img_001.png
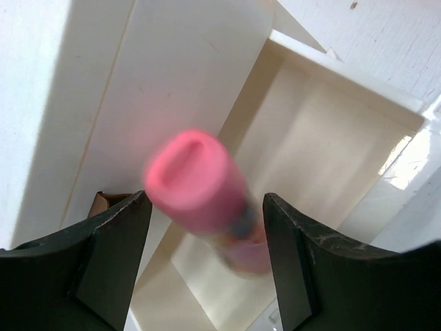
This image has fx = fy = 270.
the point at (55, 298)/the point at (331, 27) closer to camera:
The point at (55, 298)
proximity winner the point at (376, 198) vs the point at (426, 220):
The point at (376, 198)
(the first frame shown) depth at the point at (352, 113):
255 mm
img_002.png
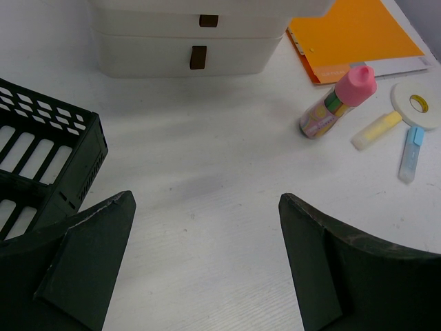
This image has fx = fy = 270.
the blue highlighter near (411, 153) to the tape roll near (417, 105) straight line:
135 mm
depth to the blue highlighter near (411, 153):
462 mm
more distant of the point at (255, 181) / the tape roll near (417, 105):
The tape roll near (417, 105)
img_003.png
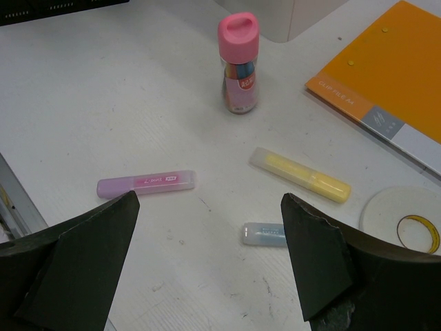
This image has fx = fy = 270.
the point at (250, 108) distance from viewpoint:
360 mm
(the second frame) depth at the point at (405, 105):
512 mm
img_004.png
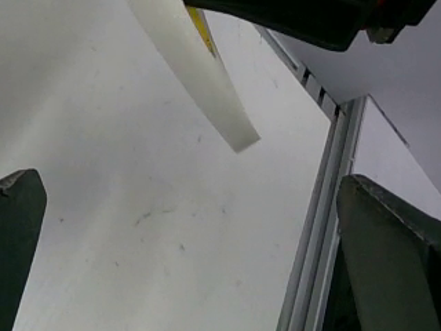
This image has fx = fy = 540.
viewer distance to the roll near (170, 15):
146 mm
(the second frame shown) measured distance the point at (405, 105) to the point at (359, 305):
572 mm
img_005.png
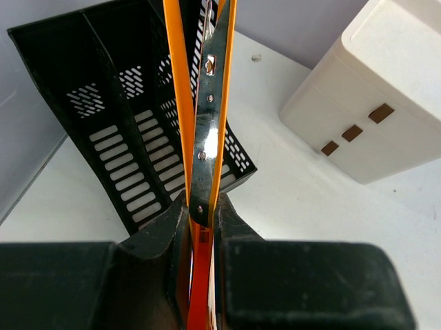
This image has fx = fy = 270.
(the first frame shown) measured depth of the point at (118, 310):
106 mm
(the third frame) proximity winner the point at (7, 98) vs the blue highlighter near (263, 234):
The blue highlighter near (263, 234)
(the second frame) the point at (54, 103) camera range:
274 mm
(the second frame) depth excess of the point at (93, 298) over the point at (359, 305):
34 mm
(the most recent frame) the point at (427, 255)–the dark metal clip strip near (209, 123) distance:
715 mm
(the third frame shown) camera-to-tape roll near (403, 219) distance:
288 mm
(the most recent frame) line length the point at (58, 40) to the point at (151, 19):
125 mm
